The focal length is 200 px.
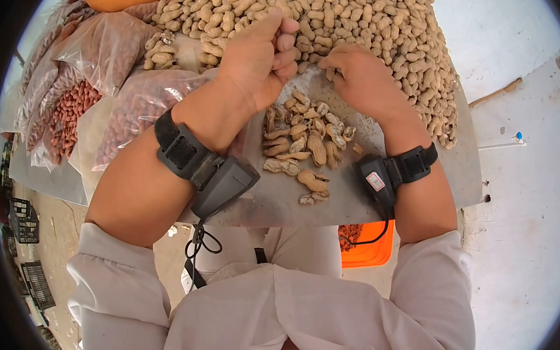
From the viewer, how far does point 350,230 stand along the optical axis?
0.957 meters

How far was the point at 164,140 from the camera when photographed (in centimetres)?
14.3

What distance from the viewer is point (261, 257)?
540mm

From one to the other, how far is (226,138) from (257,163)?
0.060 metres

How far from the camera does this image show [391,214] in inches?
9.42

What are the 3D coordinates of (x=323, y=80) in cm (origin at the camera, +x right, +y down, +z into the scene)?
(6.6, -14.6, 27.4)

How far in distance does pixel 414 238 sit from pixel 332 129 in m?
0.190

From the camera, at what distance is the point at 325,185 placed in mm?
224

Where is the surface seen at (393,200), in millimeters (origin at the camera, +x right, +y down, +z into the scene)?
(146, 35, 225)

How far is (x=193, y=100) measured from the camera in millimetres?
148

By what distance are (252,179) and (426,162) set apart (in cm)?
19.1

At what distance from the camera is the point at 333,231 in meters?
0.514

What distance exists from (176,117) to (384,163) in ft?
0.753

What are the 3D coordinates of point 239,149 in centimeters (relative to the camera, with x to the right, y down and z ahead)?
(-4.6, -2.8, 22.0)

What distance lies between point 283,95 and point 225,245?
0.383m

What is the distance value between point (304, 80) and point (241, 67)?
5.76 inches

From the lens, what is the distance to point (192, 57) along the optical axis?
22.6cm

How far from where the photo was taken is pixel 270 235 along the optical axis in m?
0.624
